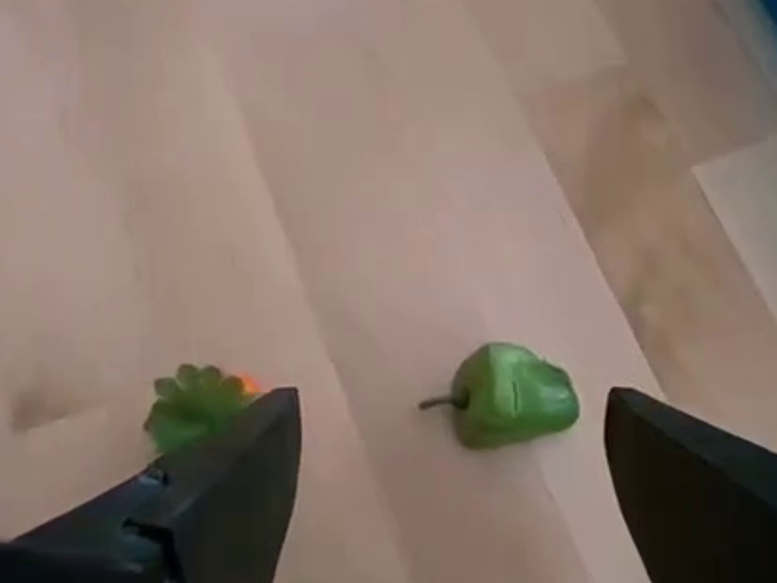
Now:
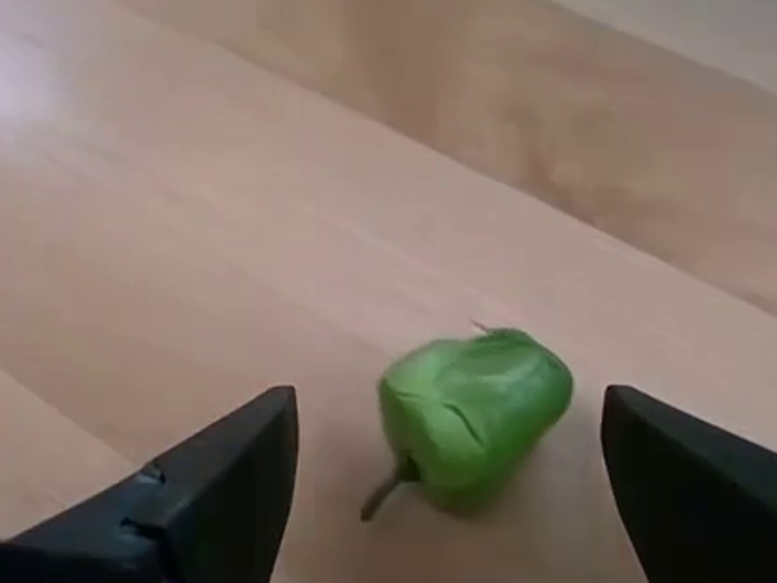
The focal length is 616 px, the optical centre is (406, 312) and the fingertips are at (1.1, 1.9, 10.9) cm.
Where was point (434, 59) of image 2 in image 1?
[626, 194]
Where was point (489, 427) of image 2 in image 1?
[524, 407]
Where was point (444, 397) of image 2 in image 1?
[512, 375]
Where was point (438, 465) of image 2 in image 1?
[488, 405]
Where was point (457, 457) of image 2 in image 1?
[501, 408]
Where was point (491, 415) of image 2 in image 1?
[528, 403]
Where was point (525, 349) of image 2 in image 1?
[564, 386]
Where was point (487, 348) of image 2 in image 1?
[547, 371]
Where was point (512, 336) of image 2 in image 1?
[562, 375]
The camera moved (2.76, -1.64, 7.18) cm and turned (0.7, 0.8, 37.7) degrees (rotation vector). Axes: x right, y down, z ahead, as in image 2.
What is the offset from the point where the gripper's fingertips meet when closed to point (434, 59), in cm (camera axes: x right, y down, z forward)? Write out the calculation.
Same point in image 1: (626, 194)
Lens distortion: small
Corrected for the turn = (626, 194) rotated by (-0.7, -0.8, -37.7) degrees = (502, 95)
Parallax in x = 502 - 434 = 68 px
Pixels from centre = 502 - 406 = 96 px
Depth = (focal length * move right - pixels from centre * move ahead) / parallax = (616 * 2.76 - 96 * 7.18) / 68 = (1700.16 - 689.28) / 68 = 1010.88 / 68 = 14.9 cm
Right of the camera = (x - centre x) * depth / focal length = (434 - 406) * 14.9 / 616 = 0.7 cm
Down from the camera = (y - centre y) * depth / focal length = (59 - 312) * 14.9 / 616 = -6.1 cm
Offset = (right, down, depth) - fingertips = (0.7, -6.1, 14.9) - (1.1, 1.9, 10.9) = (-0.4, -8.0, 4.0) cm
Between the fingers? no
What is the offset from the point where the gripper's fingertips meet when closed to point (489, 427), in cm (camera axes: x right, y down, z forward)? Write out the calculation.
Same point in image 1: (524, 407)
Lens distortion: small
Corrected for the turn = (524, 407) rotated by (-0.7, -0.8, -37.7) degrees = (552, 325)
Parallax in y = 325 - 427 = -102 px
Pixels from centre = 325 - 312 = 13 px
Depth = (focal length * move down - pixels from centre * move ahead) / parallax = (616 * (-1.64) - 13 * 7.18) / (-102) = (-1010.24 - 93.34) / (-102) = -1103.58 / (-102) = 10.8 cm
Right of the camera = (x - centre x) * depth / focal length = (489 - 406) * 10.8 / 616 = 1.5 cm
Down from the camera = (y - centre y) * depth / focal length = (427 - 312) * 10.8 / 616 = 2.0 cm
Offset = (right, down, depth) - fingertips = (1.5, 2.0, 10.8) - (1.1, 1.9, 10.9) = (0.4, 0.1, -0.1) cm
Between the fingers? yes
